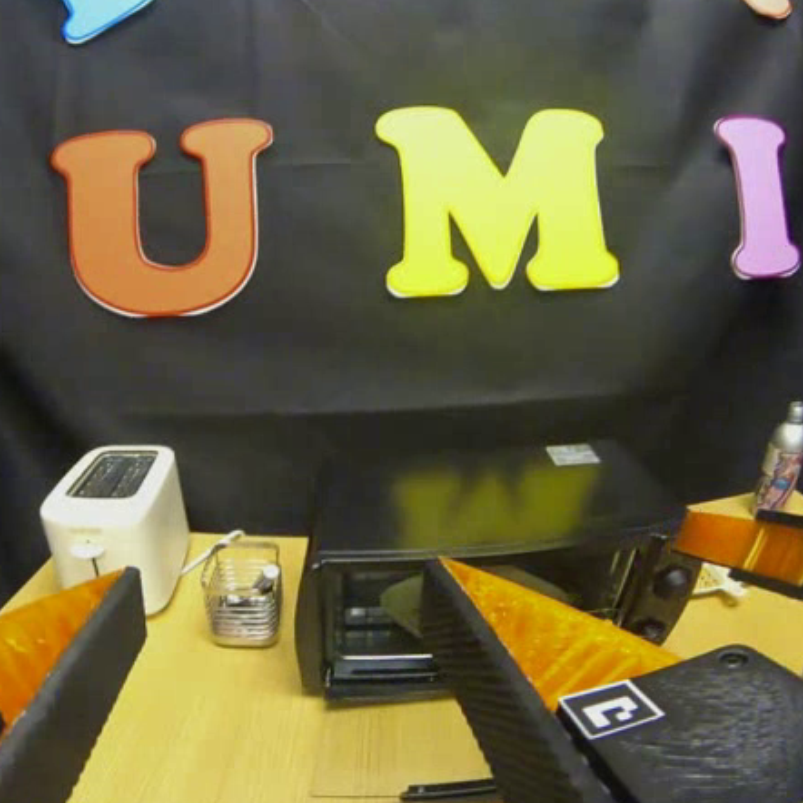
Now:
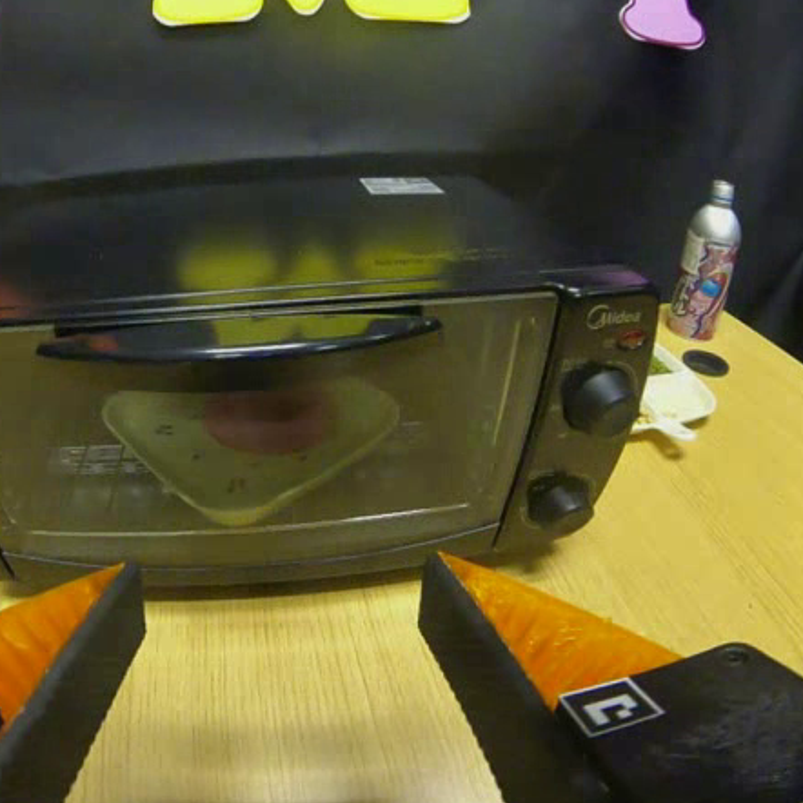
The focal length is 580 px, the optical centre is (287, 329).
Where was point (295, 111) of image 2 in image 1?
[490, 364]
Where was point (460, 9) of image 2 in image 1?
[612, 275]
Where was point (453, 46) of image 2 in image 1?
[604, 307]
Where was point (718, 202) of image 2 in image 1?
[793, 420]
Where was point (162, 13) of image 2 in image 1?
[394, 286]
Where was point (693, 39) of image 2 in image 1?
[790, 266]
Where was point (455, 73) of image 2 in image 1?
[605, 332]
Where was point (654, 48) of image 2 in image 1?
[758, 281]
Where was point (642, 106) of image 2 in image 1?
[747, 328]
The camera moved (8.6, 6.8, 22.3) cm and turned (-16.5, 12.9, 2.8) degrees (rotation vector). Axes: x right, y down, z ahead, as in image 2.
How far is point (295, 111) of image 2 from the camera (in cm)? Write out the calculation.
In image 1: (490, 364)
Lens distortion: too large to triangulate
Estimated depth ≈ 52.8 cm
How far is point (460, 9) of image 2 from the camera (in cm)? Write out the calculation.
In image 1: (612, 275)
Lens distortion: too large to triangulate
Estimated depth ≈ 50.4 cm
